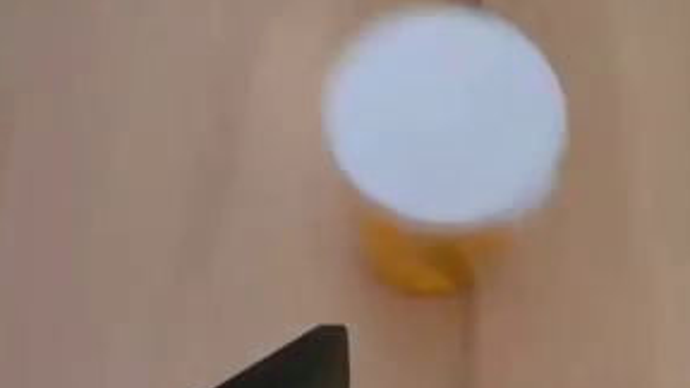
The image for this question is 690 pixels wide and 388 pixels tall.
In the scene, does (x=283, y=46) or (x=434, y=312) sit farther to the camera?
(x=283, y=46)

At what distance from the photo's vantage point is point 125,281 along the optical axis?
0.210 meters

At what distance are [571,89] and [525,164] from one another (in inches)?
3.67

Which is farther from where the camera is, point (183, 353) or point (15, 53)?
point (15, 53)

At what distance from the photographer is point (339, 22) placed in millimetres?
237

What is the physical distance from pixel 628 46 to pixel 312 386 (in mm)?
182

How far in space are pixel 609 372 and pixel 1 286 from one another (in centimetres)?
15.7

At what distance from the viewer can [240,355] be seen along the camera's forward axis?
7.93 inches

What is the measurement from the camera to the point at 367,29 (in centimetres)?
23.5

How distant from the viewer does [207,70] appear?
232mm

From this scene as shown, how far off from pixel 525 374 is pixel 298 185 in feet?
0.262

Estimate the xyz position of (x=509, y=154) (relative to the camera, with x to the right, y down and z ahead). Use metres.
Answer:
(0.031, -0.007, 0.142)

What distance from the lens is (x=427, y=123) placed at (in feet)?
0.476

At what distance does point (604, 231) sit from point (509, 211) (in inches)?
3.14

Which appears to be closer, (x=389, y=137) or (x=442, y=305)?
(x=389, y=137)

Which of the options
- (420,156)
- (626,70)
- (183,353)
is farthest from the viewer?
(626,70)

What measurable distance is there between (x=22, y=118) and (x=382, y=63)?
12.1cm

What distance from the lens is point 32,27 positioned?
239 mm

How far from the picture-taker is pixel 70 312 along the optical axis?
208mm

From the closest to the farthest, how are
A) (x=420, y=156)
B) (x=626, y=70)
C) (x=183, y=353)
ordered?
(x=420, y=156), (x=183, y=353), (x=626, y=70)

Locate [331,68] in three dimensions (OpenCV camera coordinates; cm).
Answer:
(-0.3, -3.6, 23.1)

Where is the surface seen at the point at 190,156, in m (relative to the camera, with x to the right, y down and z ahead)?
(-0.041, -0.010, 0.222)

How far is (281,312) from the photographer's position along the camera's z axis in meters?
0.205
